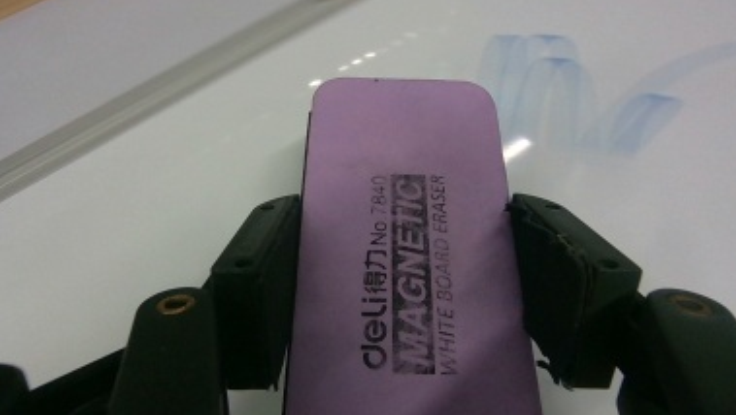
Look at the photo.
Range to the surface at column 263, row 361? Approximately 2.8 inches.
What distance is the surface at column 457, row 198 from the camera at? Approximately 3.6 inches.
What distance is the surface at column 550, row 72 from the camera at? Approximately 6.0 inches.
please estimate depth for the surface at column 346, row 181 Approximately 3.7 inches.
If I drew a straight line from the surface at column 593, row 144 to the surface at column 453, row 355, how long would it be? Approximately 3.8 inches.
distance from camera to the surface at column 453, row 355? Approximately 3.0 inches.
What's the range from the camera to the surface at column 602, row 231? Approximately 4.9 inches.
